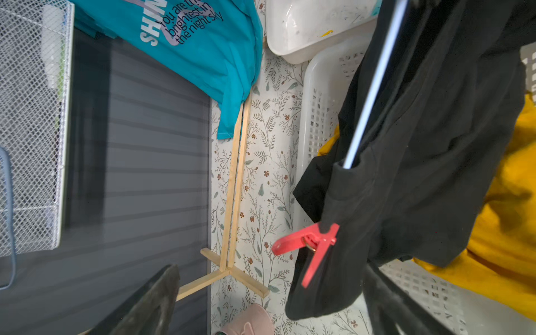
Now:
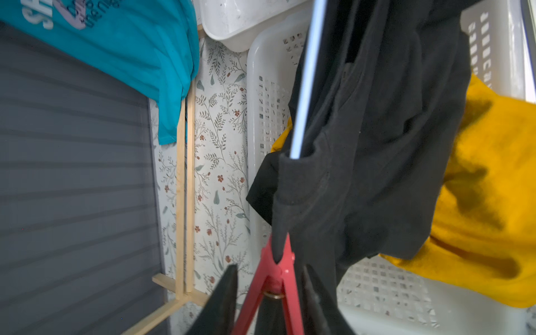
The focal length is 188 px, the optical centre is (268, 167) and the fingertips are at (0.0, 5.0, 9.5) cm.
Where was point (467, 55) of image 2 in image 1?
[522, 84]
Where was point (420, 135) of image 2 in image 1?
[464, 154]
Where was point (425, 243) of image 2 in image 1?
[460, 255]
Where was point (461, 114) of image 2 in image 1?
[508, 139]
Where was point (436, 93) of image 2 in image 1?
[484, 117]
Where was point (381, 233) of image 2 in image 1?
[416, 240]
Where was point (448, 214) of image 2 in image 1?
[489, 231]
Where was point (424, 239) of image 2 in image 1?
[460, 251]
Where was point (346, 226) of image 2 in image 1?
[382, 229]
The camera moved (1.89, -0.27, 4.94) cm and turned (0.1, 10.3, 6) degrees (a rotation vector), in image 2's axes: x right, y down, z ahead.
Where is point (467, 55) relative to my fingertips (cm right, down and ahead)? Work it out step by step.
Same point in image 1: (522, 84)
Lens distortion: small
Without the rotation = (522, 84) rotated by (-0.1, -10.3, -6) degrees = (437, 80)
Shift in x = 437 - 467 = -30 px
Pixels from centre = 437 - 268 = 169 px
Depth = (focal length · move right - pixels from centre · move ahead) / shift = (188 · 1.89 - 169 · 4.94) / (-30) = (355.32 - 834.86) / (-30) = -479.54 / (-30) = 16.0 cm
Right of the camera ≈ 17.0 cm
Down from the camera ≈ -9.0 cm
From the fingertips = (right, down, depth) - fingertips = (17.0, -9.0, 16.0) - (0.0, 5.0, 9.5) = (17.0, -14.0, 6.5) cm
Would the fingertips close on that exact spot? no
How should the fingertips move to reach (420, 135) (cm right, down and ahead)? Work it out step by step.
Same point in image 1: (464, 154)
Lens distortion: small
Without the rotation = (464, 154) rotated by (-0.1, -10.3, -6) degrees = (402, 140)
Shift in x = 402 - 420 = -18 px
Pixels from centre = 402 - 268 = 134 px
Depth = (focal length · move right - pixels from centre · move ahead) / shift = (188 · 1.89 - 134 · 4.94) / (-18) = (355.32 - 661.96) / (-18) = -306.64 / (-18) = 17.0 cm
Right of the camera ≈ 13.8 cm
Down from the camera ≈ -2.7 cm
From the fingertips = (right, down, depth) - fingertips = (13.8, -2.7, 17.0) - (0.0, 5.0, 9.5) = (13.8, -7.7, 7.5) cm
Would the fingertips close on that exact spot? no
